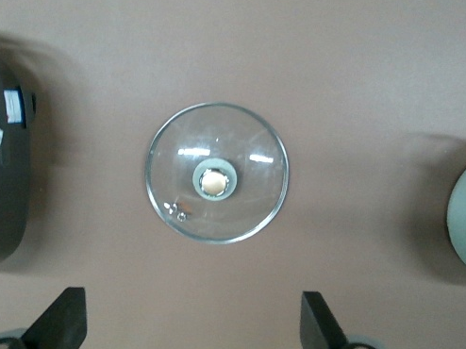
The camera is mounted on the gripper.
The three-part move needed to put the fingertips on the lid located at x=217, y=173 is 10 mm right, 27 mm up and 398 mm forward.
